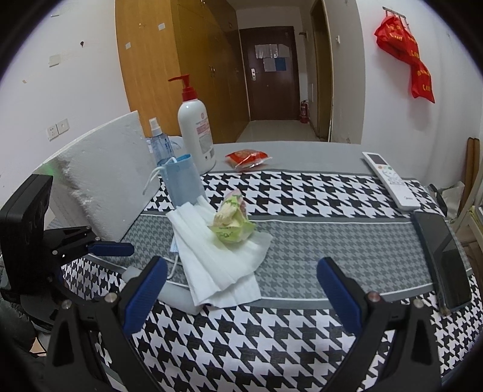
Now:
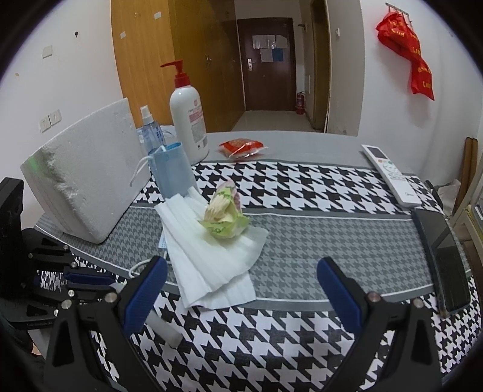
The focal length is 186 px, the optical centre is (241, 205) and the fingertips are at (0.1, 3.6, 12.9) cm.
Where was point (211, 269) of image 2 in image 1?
[220, 271]
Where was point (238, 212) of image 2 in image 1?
[244, 219]
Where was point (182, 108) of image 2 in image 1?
[189, 121]
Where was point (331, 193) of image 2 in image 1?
[332, 200]
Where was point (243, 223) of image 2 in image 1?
[249, 229]
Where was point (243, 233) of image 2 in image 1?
[249, 238]
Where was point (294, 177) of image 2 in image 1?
[297, 185]
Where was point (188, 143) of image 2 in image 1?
[196, 154]
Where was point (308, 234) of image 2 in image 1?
[310, 238]
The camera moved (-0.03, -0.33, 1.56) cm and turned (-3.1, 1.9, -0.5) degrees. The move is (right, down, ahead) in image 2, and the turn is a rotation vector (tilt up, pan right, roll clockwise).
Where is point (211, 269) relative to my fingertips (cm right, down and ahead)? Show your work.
Same point in image 1: (220, 271)
Lens distortion: small
With the camera's turn undone = (220, 271) rotated by (3.1, -1.9, 0.5) degrees = (214, 260)
Parallax in y = 260 - 269 = -9 px, too small to triangulate
Depth by eye ~ 14.6 cm
Right of the camera ~ -2.5 cm
Down from the camera ~ 5.3 cm
From the fingertips = (right, down, depth) - fingertips = (-2.5, 5.3, 14.6) - (0.1, 3.6, 12.9) = (-2.6, 1.7, 1.7) cm
Would the fingertips close on that exact spot? no
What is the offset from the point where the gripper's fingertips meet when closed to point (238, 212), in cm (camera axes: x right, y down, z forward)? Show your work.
Same point in image 1: (244, 219)
Lens distortion: small
With the camera's turn undone = (244, 219) rotated by (3.1, -1.9, 0.5) degrees = (238, 209)
Parallax in y = 209 - 212 = -3 px, too small to triangulate
Depth by eye ~ 17.9 cm
Right of the camera = (x - centre x) * depth / focal length = (238 - 241) * 17.9 / 186 = -0.3 cm
Down from the camera = (y - centre y) * depth / focal length = (212 - 205) * 17.9 / 186 = 0.7 cm
From the fingertips = (right, down, depth) - fingertips = (-0.3, 0.7, 17.9) - (0.1, 3.6, 12.9) = (-0.4, -2.9, 5.0) cm
Would the fingertips close on that exact spot? no
